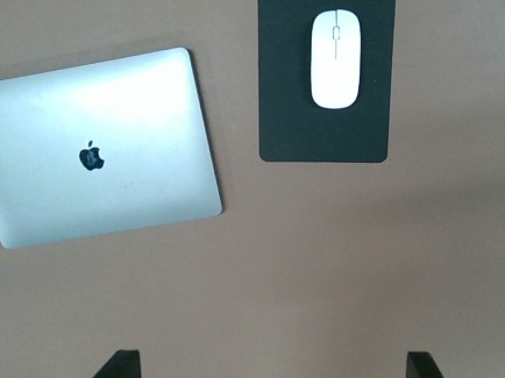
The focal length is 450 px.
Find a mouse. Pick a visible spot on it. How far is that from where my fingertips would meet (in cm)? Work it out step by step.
Where the fingertips would meet: at (273, 375), depth ≈ 16.4 cm
Mouse: at (335, 34), depth ≈ 52.6 cm
Ahead = object depth − fingertip depth = 52.6 − 16.4 = 36.2 cm
Right of the fingertips ≈ 5.0 cm
Down from the fingertips ≈ -26.2 cm
Straight-line distance = √(ahead² + right² + down²) = √(36.2² + 5.0² + (-26.2)²) = 45.0 cm
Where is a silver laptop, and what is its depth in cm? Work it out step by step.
Location: (86, 150)
Edge pixels: (71, 67), (101, 233)
Size in the image = √((101 − 71)² + (233 − 67)²) = 169 px
Actual size ≈ 21.3 cm
Depth = focal length × actual size / size in the image = 450 × 21.3 / 169 = 56.7 cm
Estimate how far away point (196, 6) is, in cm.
53.8
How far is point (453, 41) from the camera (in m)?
0.548
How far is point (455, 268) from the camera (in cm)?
61.9
